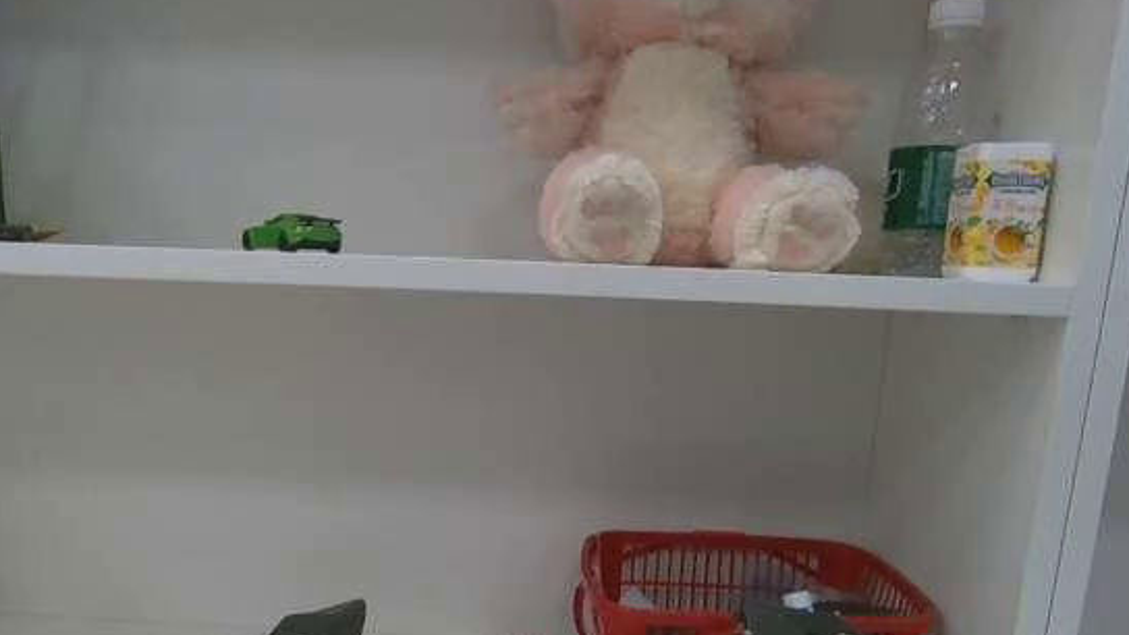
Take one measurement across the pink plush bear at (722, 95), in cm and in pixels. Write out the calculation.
True span ≈ 24.2 cm
Edge pixels: (503, 95), (860, 95)
Span in pixels = 860 − 503 = 357 px
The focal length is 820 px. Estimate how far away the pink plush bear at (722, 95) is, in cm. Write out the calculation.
Depth = focal length × true span / span in pixels = 820 × 24.2 / 357 = 55.6 cm
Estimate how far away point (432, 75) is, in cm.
66.7
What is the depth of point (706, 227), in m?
0.537
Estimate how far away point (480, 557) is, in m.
0.747
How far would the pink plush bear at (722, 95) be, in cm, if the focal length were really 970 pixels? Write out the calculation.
Depth = focal length × true span / span in pixels = 970 × 24.2 / 357 = 65.8 cm
